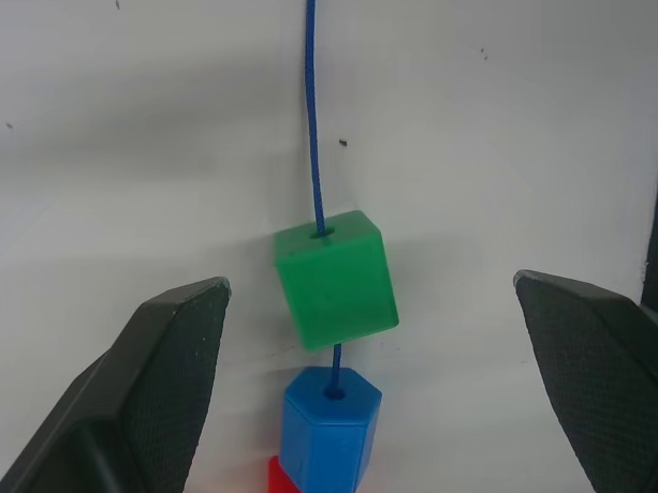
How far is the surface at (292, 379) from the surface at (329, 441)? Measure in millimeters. 29 mm
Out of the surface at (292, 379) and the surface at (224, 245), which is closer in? The surface at (224, 245)
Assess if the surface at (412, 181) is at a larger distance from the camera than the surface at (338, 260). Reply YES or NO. YES
